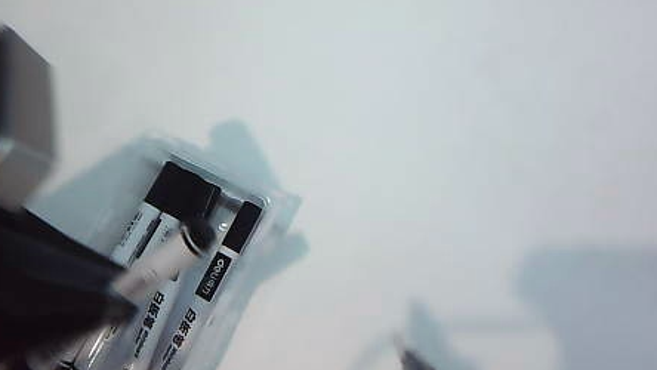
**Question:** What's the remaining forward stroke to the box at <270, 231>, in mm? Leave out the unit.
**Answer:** 254

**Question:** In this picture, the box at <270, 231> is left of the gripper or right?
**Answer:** right

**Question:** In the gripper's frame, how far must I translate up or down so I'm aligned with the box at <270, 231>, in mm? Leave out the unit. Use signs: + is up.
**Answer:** -219

